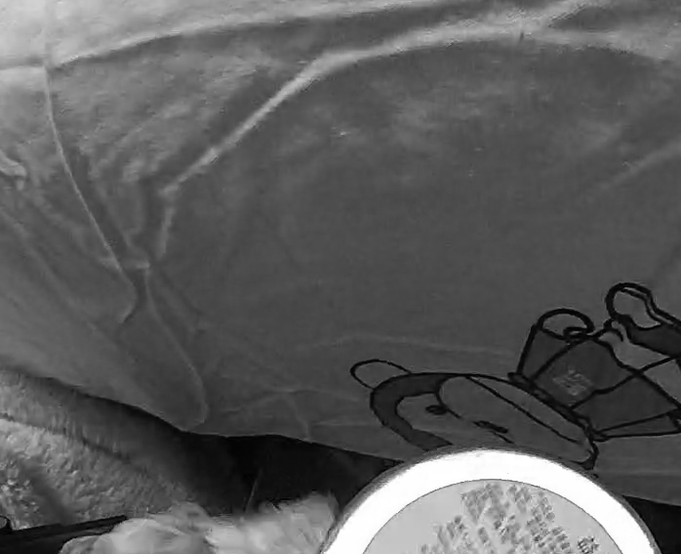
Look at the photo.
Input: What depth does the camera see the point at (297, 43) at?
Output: The point at (297, 43) appears at a camera distance of 3.7 in.
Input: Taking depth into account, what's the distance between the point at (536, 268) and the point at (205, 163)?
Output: The actual distance between the point at (536, 268) and the point at (205, 163) is close to 2.7 in.
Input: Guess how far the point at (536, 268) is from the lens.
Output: The estimated depth of the point at (536, 268) from the camera is 4.3 in.
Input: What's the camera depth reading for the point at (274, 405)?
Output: The z-distance from the camera to the point at (274, 405) is 8.4 in.
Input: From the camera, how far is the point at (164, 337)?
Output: Seen from the camera, the point at (164, 337) lies at a depth of 7.5 in.
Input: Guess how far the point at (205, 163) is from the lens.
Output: The depth at the point at (205, 163) is 4.7 in.
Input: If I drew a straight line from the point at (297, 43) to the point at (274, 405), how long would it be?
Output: The distance separating the point at (297, 43) and the point at (274, 405) is roughly 5.8 in.
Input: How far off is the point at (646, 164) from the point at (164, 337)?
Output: A straight line from the point at (164, 337) to the point at (646, 164) would be 6.1 in long.
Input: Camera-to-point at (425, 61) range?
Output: The distance from the camera to the point at (425, 61) comes out to 3.4 in.
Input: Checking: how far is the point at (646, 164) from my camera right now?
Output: In this image, the depth of the point at (646, 164) is roughly 3.2 in.
